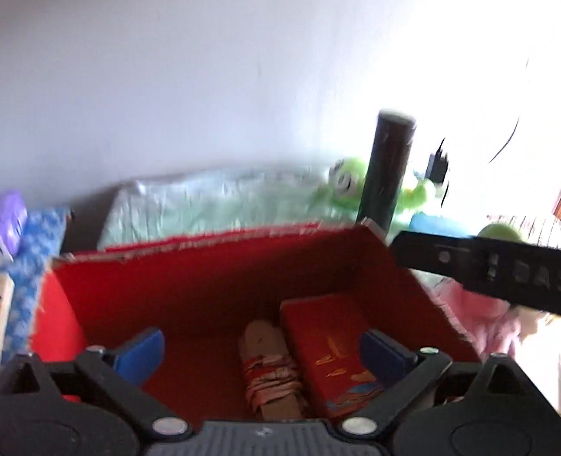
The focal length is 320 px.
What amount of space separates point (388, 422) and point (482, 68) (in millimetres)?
995

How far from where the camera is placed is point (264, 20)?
54.8 centimetres

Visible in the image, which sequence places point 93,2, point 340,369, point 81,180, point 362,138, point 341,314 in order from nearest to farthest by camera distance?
1. point 340,369
2. point 341,314
3. point 93,2
4. point 81,180
5. point 362,138

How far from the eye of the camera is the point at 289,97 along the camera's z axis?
66.0 cm

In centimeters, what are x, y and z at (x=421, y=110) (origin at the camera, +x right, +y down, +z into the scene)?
(36.8, -31.1, 75.1)

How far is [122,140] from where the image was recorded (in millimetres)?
598

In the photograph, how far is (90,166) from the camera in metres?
0.600

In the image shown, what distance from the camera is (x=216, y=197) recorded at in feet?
2.017

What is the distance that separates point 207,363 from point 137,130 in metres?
0.491

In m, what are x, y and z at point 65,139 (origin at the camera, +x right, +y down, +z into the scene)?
(-0.443, -0.195, 0.551)

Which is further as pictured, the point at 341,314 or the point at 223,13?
the point at 223,13

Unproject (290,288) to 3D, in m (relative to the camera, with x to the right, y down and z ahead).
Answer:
(0.012, 0.071, 0.377)

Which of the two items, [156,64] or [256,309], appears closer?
[256,309]

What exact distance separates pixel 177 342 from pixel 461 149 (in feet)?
2.919

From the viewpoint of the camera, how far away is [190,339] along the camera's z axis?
35.8 centimetres

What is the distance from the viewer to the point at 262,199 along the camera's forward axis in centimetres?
62.9

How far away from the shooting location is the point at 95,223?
66.9cm

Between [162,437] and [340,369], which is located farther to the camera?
[340,369]

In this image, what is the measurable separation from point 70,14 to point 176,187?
437mm

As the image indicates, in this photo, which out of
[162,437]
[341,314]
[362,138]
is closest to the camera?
[162,437]

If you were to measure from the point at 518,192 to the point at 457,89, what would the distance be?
535 mm

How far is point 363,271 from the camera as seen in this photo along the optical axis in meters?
0.376

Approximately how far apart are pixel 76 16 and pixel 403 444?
2.343 ft
